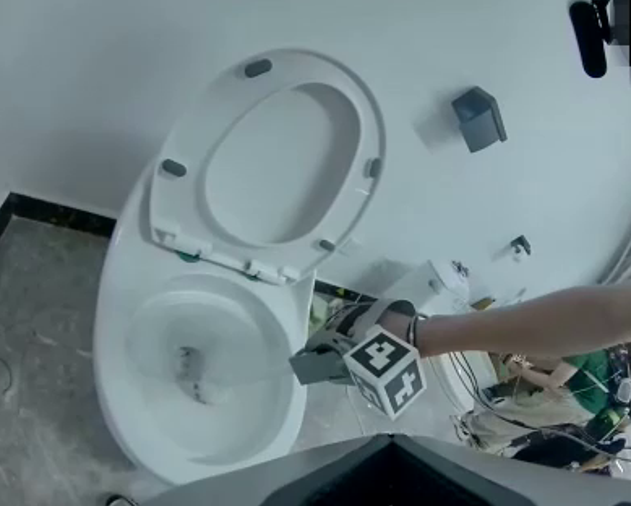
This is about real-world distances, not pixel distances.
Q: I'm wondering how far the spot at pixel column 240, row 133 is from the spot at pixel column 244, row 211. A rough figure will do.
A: about 14 cm
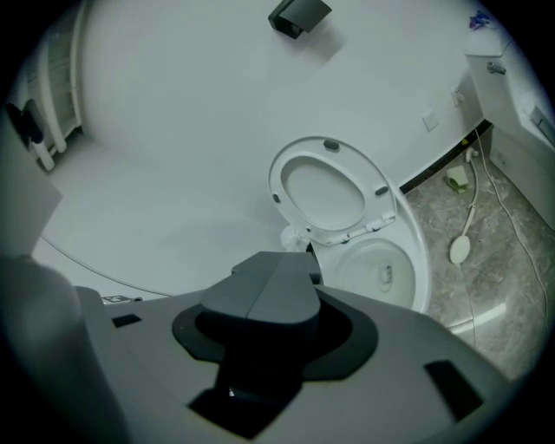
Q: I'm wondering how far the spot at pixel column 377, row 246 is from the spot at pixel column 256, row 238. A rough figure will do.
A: about 78 cm
